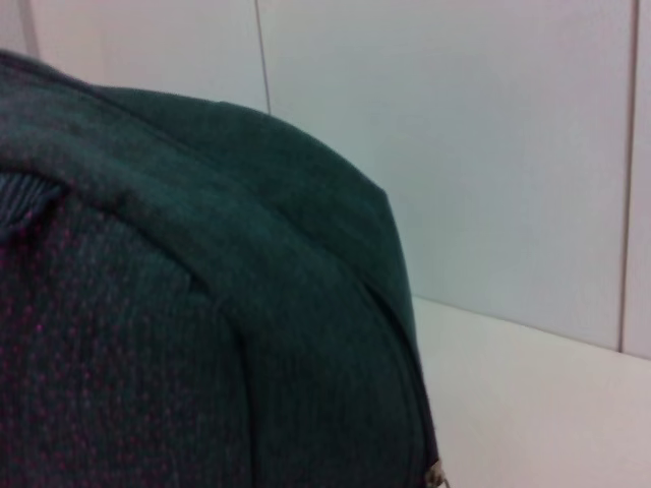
By my estimate, point (561, 157) is 14.5 inches from the camera.
Out of point (438, 89) and point (635, 173), the one further from the camera is point (438, 89).
The photo places point (459, 100) at a depth of 16.2 inches.
The photo places point (567, 129) at a depth of 14.3 inches.
From the lens, point (505, 162) is about 15.7 inches away.
In camera coordinates, point (558, 90) has a depth of 14.2 inches.
